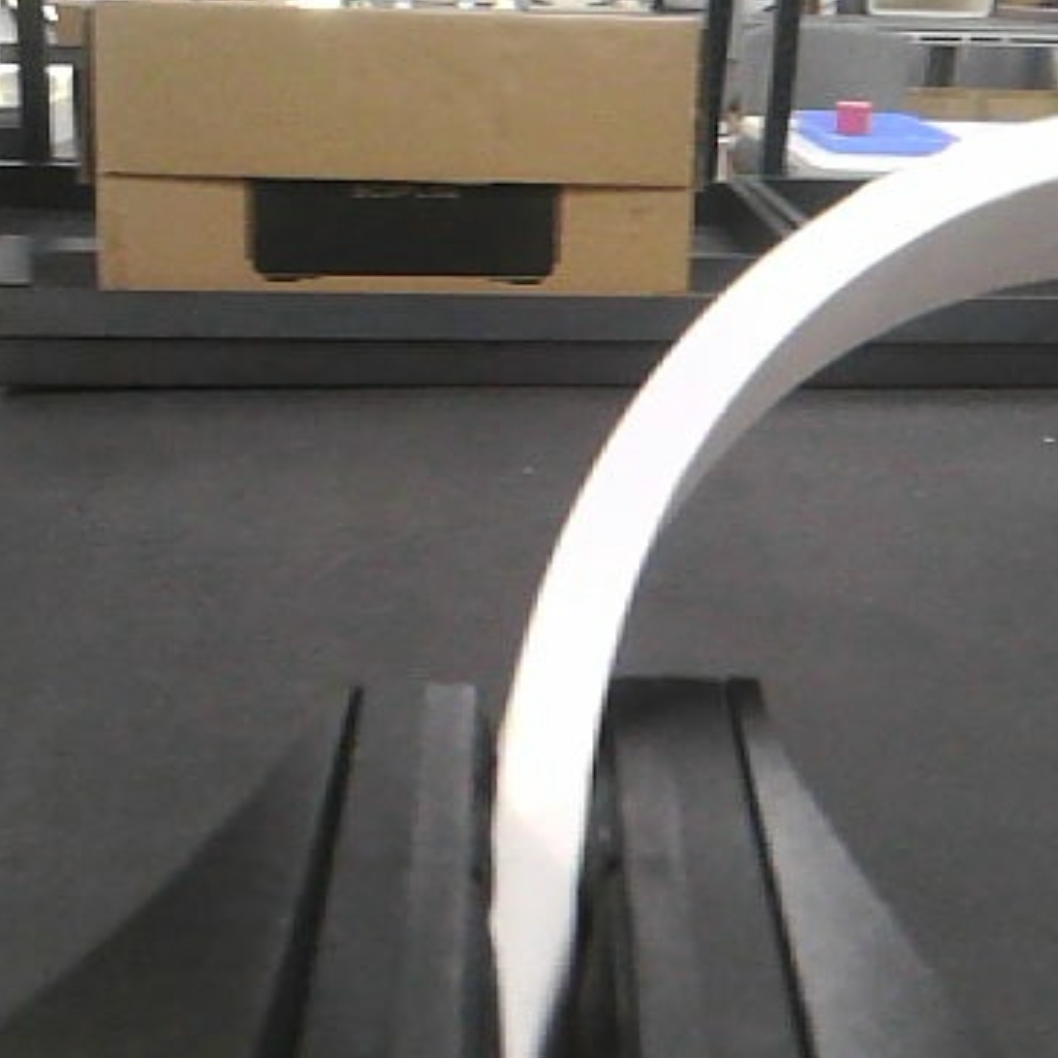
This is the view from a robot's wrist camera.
Q: Give your best guess for how wide the cardboard box @ (x=382, y=117) is. Roughly is fine.
A: 0.22 meters
Q: How much does the cardboard box @ (x=382, y=117) measure along its longest side? Roughly is fine.
A: 0.46 meters
Q: How far into the scene is the cardboard box @ (x=382, y=117), counting from the camera? Roughly is fine.
A: 1.11 meters
